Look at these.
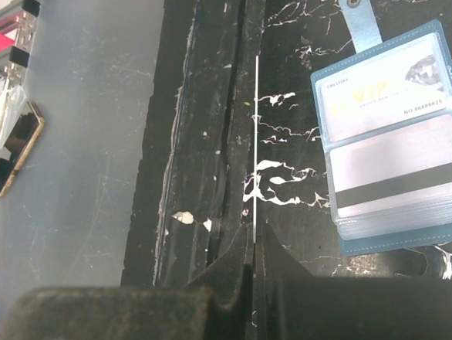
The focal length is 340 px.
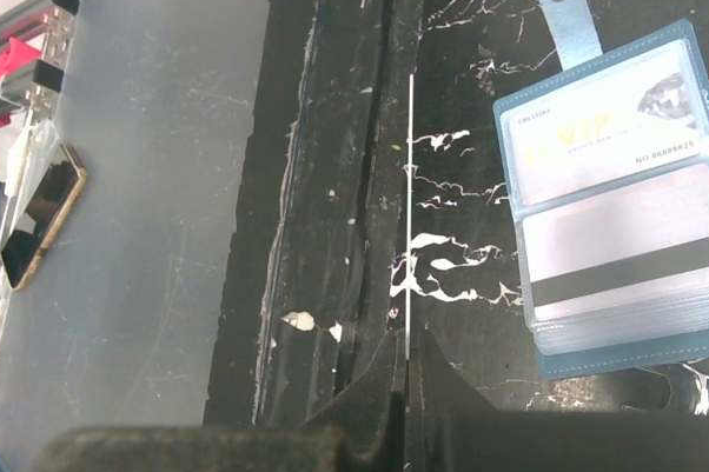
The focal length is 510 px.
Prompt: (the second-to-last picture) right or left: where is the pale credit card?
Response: Right

